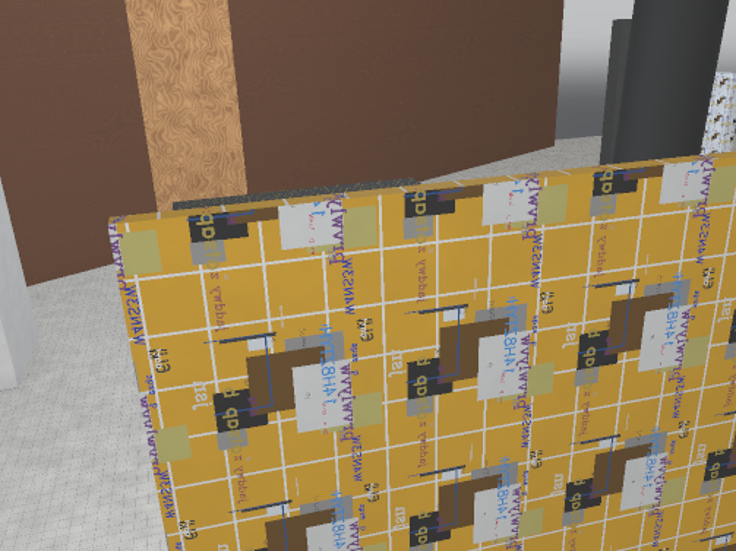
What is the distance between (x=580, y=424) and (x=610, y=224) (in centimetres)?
19.3

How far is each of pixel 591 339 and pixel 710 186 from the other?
0.16 metres

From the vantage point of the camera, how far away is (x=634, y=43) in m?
0.67

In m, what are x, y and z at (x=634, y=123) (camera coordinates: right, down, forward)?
(0.264, -0.151, 0.691)

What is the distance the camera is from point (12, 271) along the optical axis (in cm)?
238.4

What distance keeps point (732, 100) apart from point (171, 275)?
2656 mm

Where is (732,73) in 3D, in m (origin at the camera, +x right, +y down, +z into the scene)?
(1.341, -0.742, 2.574)

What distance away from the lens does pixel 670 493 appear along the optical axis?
704mm

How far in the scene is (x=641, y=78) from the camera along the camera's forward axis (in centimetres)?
67.2

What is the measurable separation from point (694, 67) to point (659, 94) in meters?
0.04

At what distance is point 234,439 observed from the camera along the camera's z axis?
0.55 m

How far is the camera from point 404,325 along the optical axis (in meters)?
0.55

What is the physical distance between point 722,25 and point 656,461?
419 mm

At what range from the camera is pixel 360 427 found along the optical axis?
574mm

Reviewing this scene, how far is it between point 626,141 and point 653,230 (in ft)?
0.50

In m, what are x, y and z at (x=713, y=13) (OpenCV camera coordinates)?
(0.312, -0.237, 0.634)

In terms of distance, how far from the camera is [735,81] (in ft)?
8.41

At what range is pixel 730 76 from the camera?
2564 millimetres
